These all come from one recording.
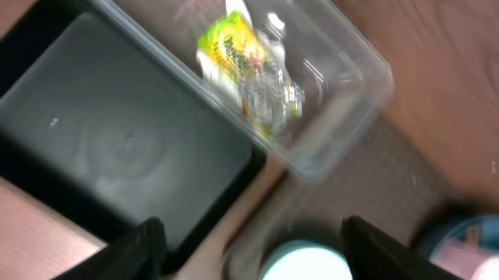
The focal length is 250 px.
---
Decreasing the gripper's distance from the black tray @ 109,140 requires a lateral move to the left.
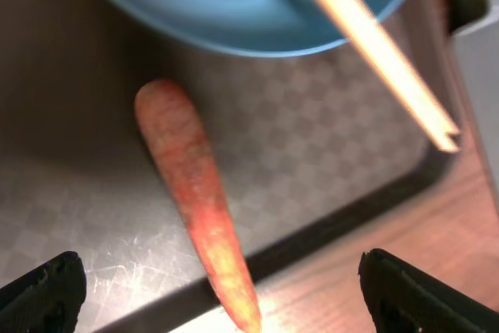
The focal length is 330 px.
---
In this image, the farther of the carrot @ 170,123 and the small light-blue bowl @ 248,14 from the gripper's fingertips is the small light-blue bowl.
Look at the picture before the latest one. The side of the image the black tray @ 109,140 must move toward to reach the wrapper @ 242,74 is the right.
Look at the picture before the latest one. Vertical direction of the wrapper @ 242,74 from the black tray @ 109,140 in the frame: up
